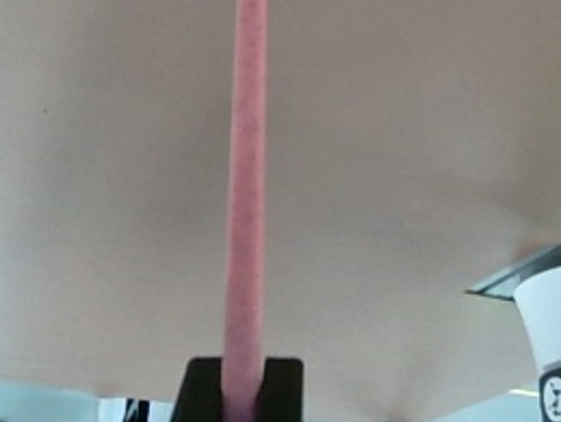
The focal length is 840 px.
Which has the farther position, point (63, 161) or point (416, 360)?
point (416, 360)

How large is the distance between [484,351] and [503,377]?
4.17 inches

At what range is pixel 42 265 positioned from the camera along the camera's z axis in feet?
2.635

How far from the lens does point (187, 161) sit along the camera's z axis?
24.10 inches

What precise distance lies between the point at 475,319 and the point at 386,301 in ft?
0.344

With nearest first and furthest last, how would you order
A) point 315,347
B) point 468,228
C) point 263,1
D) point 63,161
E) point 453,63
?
point 263,1
point 453,63
point 63,161
point 468,228
point 315,347

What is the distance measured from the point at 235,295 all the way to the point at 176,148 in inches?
17.29

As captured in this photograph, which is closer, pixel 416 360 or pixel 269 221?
pixel 269 221

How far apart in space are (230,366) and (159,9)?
343mm

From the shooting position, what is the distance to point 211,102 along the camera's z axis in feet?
1.778

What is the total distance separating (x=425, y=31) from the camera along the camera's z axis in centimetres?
46.9

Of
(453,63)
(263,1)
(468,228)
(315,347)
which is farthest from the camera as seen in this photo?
(315,347)

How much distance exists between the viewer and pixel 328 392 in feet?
3.794

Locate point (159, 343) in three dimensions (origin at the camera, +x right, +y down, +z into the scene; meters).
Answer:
(-0.139, 0.149, 0.997)

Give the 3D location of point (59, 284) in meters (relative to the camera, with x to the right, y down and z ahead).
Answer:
(-0.217, 0.071, 0.848)

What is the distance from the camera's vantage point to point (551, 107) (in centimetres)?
53.4

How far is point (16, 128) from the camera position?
583 millimetres

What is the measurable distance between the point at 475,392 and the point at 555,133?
0.639 m

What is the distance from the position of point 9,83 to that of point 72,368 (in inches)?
25.57

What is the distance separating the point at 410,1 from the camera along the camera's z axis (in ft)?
1.464

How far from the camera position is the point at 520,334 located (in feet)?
3.030

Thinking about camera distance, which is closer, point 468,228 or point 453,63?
point 453,63

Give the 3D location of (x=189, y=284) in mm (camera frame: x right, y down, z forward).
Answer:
(-87, 69, 830)
